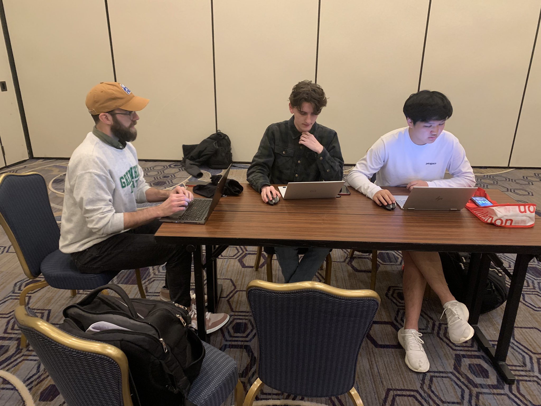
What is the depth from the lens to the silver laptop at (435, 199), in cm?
166.5
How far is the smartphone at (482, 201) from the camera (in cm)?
176.7
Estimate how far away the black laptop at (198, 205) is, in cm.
165.7
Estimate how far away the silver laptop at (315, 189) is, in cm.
179.3
